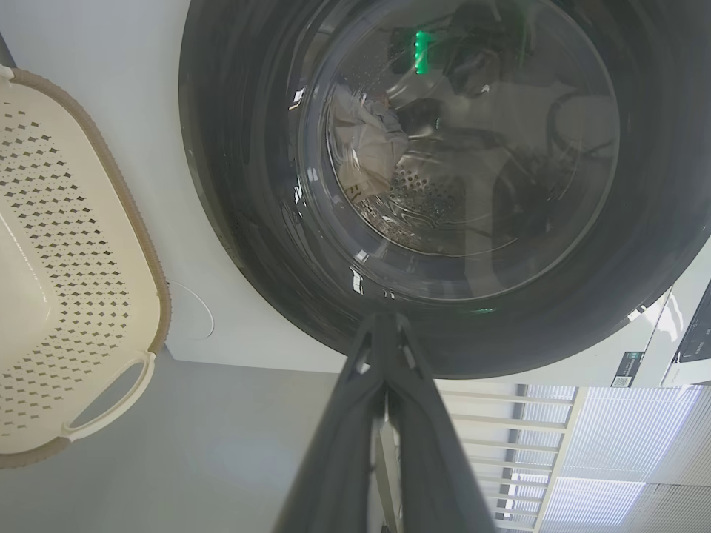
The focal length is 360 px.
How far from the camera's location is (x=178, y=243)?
44.2 cm

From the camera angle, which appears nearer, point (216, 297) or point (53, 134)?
point (53, 134)

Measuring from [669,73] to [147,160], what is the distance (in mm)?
464

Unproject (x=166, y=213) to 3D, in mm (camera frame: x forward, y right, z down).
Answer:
(420, -208, -58)

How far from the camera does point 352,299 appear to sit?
1.280 ft

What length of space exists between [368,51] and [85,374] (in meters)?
0.403

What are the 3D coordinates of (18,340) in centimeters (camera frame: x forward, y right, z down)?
(39.7, -34.7, 7.7)

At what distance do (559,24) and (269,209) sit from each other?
282 mm

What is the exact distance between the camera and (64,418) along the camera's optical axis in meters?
0.333

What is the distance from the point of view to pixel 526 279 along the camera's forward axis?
0.351 meters

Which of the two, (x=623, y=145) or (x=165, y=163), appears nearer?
(x=623, y=145)

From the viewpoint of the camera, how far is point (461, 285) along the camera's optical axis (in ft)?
1.246

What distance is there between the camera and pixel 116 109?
0.362 metres

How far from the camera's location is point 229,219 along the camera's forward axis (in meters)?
0.358

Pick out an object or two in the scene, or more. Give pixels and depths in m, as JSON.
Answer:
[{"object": "door", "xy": [683, 221], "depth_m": 0.253}]

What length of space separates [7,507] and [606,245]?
0.623 meters

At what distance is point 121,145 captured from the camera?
383 mm
